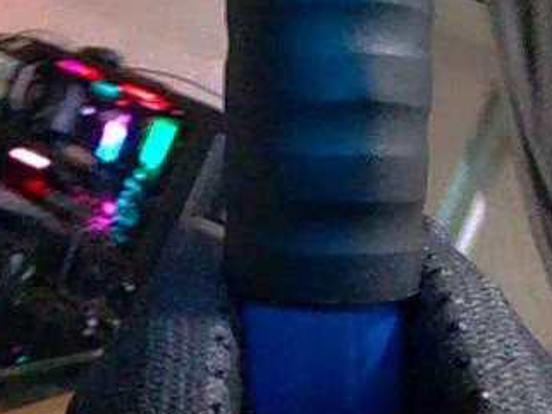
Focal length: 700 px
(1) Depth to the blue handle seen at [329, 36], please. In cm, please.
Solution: Seen from the camera, the blue handle seen at [329, 36] lies at a depth of 6.6 centimetres.
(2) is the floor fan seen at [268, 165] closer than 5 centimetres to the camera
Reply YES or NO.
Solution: I don't see the floor fan anywhere in the frame.
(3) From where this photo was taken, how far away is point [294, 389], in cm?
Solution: The camera depth at point [294, 389] is 7.1 centimetres.
